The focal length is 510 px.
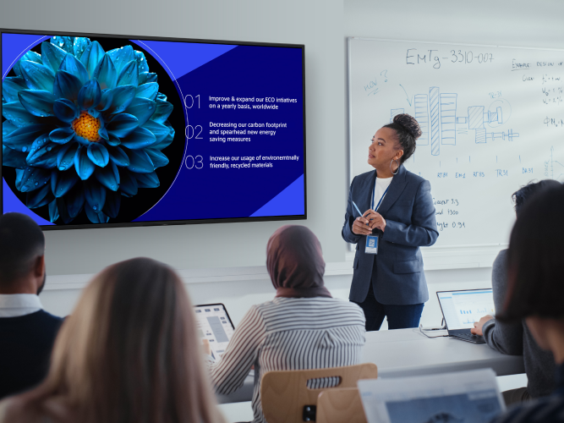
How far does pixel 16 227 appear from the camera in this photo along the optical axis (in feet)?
4.80

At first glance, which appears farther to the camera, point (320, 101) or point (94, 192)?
point (320, 101)

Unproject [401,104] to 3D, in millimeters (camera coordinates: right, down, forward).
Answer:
(876, -785, 3757)

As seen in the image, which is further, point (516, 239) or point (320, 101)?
point (320, 101)

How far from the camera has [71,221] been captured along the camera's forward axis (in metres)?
2.86

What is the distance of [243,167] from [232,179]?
0.33ft

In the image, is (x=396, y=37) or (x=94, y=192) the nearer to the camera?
(x=94, y=192)

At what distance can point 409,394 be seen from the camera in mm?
1048

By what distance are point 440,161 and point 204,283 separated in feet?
6.49

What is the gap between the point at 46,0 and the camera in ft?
9.36

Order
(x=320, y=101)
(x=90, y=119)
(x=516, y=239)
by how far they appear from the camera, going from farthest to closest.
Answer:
1. (x=320, y=101)
2. (x=90, y=119)
3. (x=516, y=239)

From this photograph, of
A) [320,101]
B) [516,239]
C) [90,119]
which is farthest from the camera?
[320,101]

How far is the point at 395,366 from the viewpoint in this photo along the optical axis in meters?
1.87

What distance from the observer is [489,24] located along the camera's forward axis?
3998mm

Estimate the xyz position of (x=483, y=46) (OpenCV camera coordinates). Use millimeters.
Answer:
(1548, -1272, 3932)

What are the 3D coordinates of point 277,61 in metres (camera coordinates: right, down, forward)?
(-0.03, -0.94, 3.21)

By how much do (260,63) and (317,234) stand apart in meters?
1.15

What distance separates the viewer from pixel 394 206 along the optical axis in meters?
2.94

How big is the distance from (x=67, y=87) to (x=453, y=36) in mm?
2805

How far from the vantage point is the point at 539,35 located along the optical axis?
4.13m

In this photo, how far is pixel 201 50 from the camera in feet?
10.0

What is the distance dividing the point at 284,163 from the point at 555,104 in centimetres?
243

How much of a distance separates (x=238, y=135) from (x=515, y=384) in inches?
95.8
